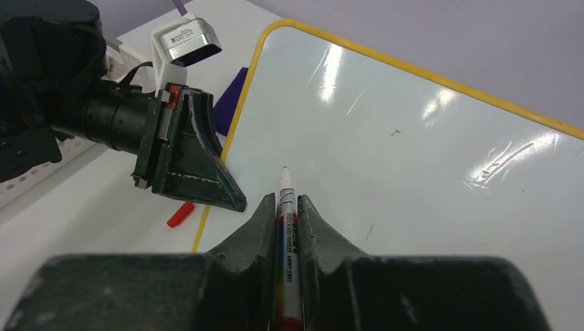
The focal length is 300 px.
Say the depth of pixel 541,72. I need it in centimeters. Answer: It's roughly 49.0 centimeters from the lens.
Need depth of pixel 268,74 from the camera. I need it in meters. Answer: Pixel 268,74 sits about 0.258 meters away.
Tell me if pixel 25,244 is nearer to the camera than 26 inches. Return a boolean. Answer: true
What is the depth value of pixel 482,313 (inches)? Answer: Roughly 1.2 inches.
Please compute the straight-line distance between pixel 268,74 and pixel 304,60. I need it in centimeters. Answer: My estimate is 3.5 centimeters.
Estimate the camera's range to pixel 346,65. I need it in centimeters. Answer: That's 23.5 centimeters.
